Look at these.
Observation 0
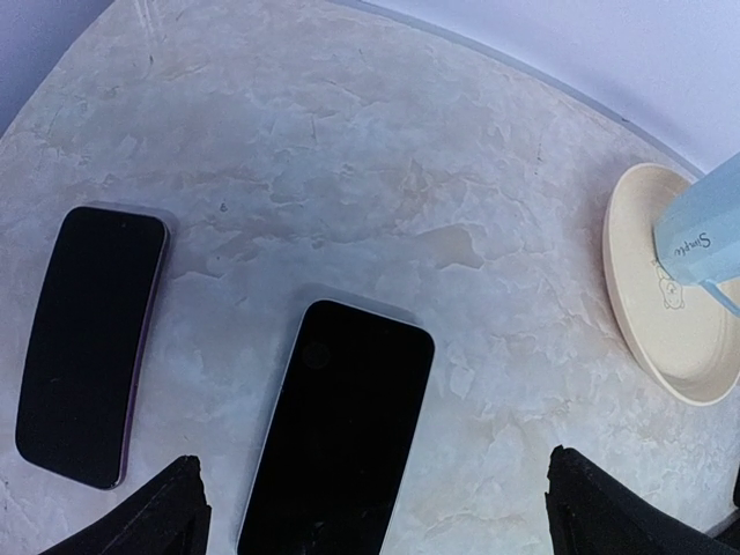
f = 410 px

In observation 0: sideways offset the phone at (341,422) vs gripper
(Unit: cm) It comes to 1.5 cm left.
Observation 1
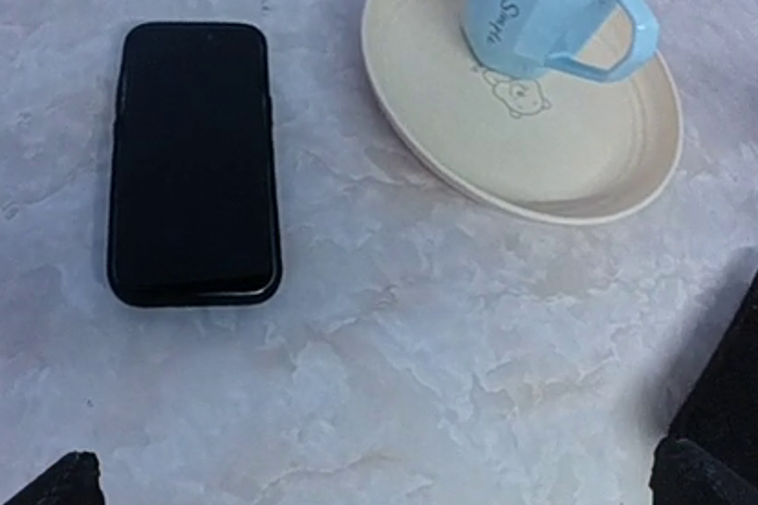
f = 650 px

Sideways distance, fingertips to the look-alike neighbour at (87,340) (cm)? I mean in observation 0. Probably 14.7 cm left.
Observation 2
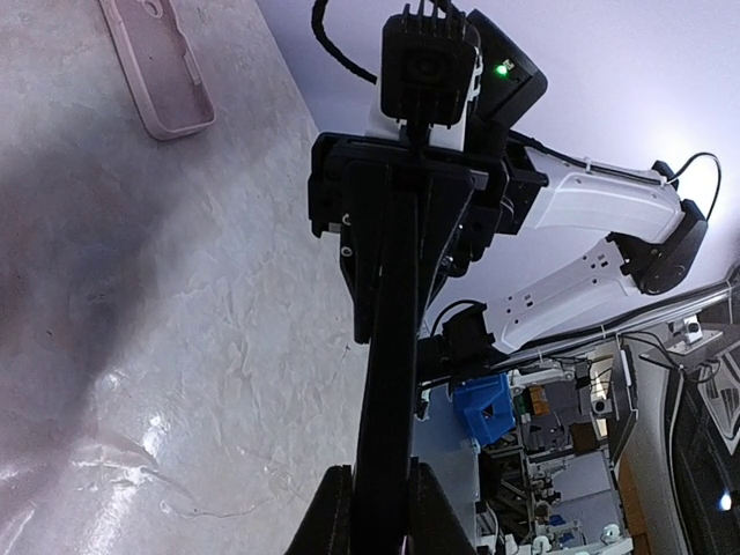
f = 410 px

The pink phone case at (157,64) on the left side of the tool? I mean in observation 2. Yes
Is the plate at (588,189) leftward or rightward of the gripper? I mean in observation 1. It's right for the plate at (588,189).
